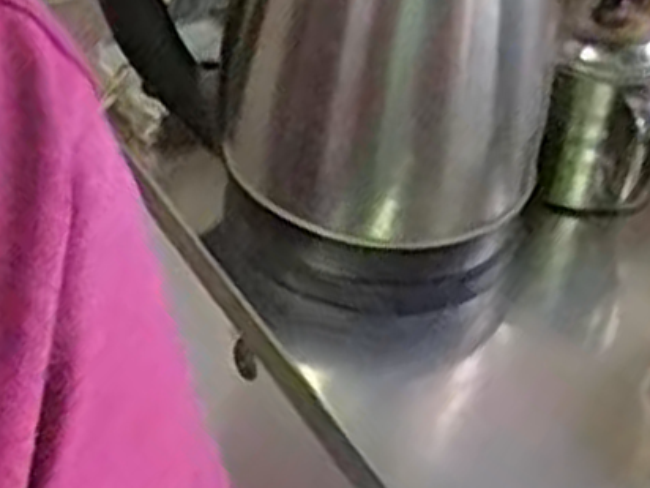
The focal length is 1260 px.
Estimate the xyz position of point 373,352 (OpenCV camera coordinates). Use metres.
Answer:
(0.023, 0.053, 0.619)

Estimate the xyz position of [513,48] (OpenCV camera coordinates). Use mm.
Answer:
(89, -93, 597)

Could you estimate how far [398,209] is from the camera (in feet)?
2.050

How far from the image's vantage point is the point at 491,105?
61.1 centimetres

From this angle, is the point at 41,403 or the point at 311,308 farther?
the point at 311,308

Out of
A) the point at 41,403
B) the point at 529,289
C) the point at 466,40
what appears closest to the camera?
the point at 41,403

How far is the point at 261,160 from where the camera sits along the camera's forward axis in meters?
0.620

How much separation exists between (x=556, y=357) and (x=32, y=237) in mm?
522

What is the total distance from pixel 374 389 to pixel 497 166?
0.125 metres

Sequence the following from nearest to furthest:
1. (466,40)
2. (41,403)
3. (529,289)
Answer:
(41,403) < (466,40) < (529,289)

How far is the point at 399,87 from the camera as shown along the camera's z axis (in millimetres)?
597

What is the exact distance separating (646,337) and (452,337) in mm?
159

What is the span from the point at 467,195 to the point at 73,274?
424 millimetres

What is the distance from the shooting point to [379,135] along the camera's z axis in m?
0.611

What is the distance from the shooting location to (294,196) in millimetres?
624

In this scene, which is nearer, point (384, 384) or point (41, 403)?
point (41, 403)

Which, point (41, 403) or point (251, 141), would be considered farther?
point (251, 141)

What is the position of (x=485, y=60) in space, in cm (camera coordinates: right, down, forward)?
(7.5, -8.6, 59.5)

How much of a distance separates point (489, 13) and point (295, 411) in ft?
0.669

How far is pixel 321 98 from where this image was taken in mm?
600

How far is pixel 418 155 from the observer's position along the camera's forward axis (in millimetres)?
615

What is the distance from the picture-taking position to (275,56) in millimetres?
593
